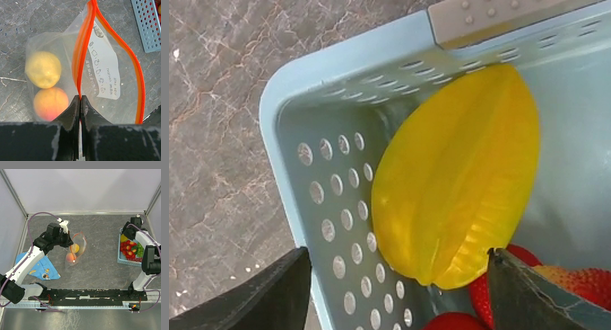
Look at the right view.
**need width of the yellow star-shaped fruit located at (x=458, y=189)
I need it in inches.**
2.4 inches

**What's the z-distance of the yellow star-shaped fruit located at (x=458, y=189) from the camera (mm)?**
166 millimetres

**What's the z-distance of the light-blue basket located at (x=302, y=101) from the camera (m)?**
0.151 metres

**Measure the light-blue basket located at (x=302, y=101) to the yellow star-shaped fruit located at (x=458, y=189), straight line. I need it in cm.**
6.4 centimetres

